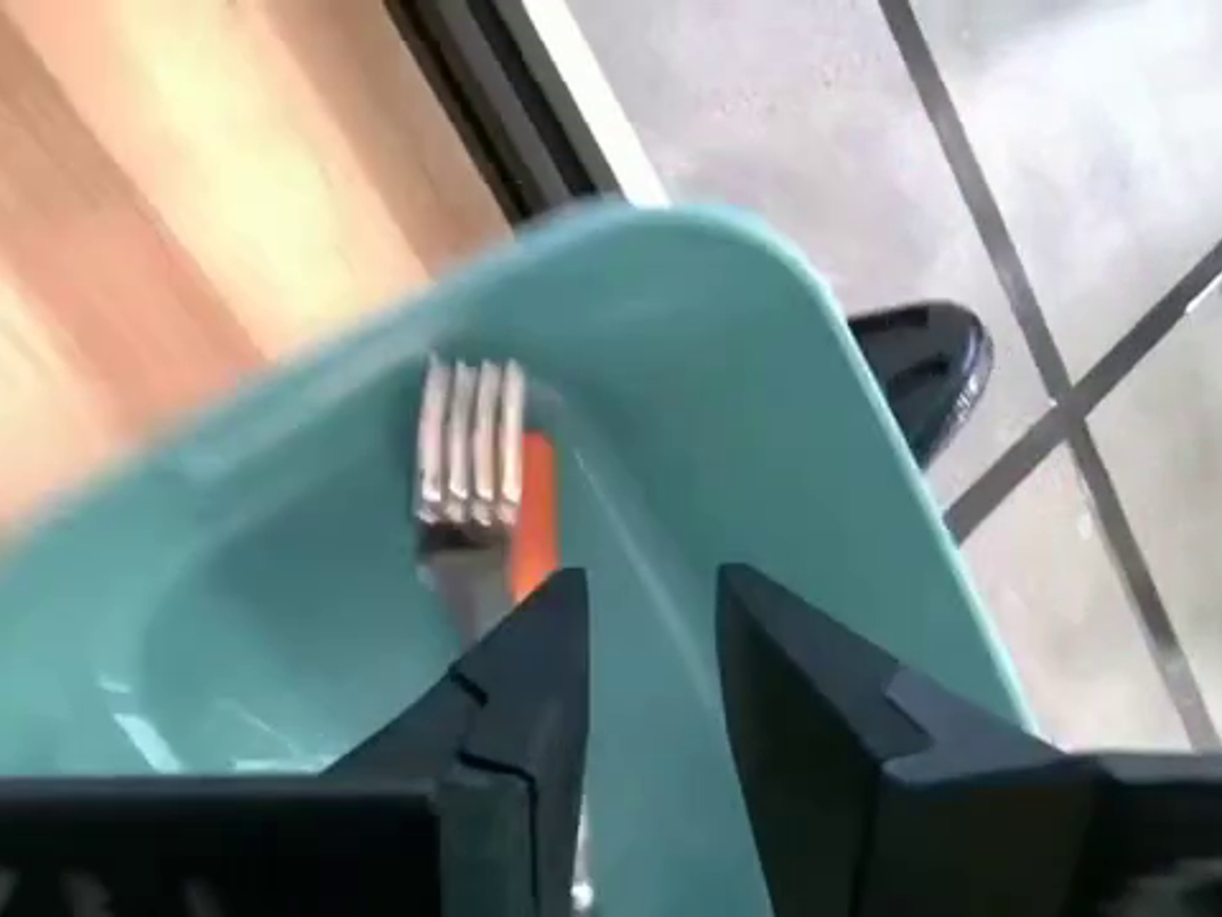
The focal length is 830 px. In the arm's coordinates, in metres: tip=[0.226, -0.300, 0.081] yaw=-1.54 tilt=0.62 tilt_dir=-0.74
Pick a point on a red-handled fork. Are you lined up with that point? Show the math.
Red-handled fork: at (492, 485)
Where the gripper would land if lowered straight down: (482, 569)
Error right in the picture ≈ 0.000 m
Error up in the picture ≈ 0.018 m
Picture right, in the arm's axes = (cos(yaw), sin(yaw)) = (cos(-1.54), sin(-1.54)) = (0.031, -1.000)
Picture up, in the arm's axes = (-sin(yaw), cos(yaw)) = (1.000, 0.031)
Move = error right × picture right + error up × picture up = 0.000 × (0.031, -1.000) + 0.018 × (1.000, 0.031) = (0.018, 0.001) m
New position = tip + move = (0.226, -0.300) + (0.018, 0.001) = (0.244, -0.299) m
Distance to move = √(0.018² + 0.001²) = 0.018 m
Lined up (within 0.02 m)? 0.018 < 0.02, so yes
